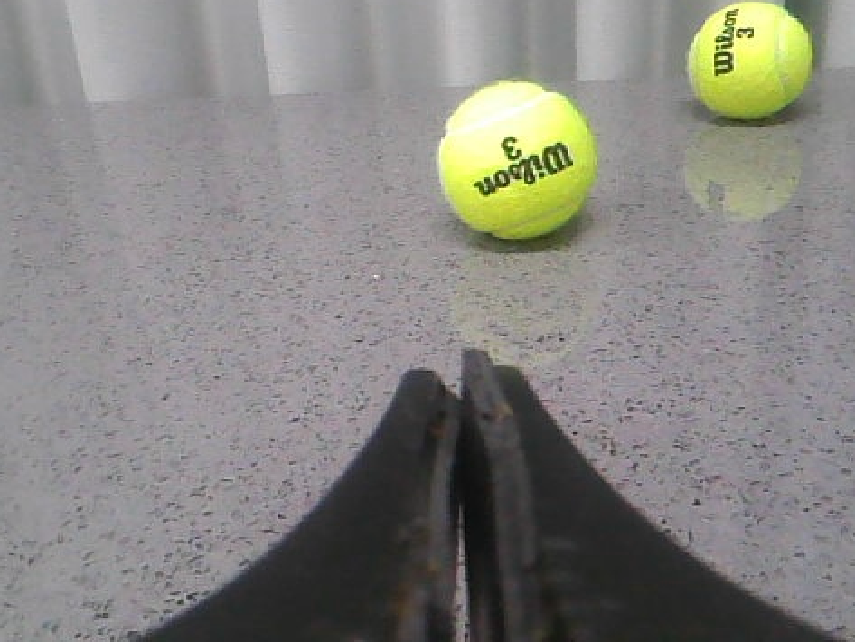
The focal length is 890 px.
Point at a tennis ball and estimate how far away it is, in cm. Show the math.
Location: (517, 149)
Opposite edges: (438, 160), (595, 160)
Apparent span = 595 - 438 = 157 px
Real span ≈ 6.6 cm
Distance from the camera = focal length · real span / apparent span = 890 · 6.6 / 157 = 37.4 cm
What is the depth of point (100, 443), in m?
0.272
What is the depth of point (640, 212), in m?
0.411
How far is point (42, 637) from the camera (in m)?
0.204
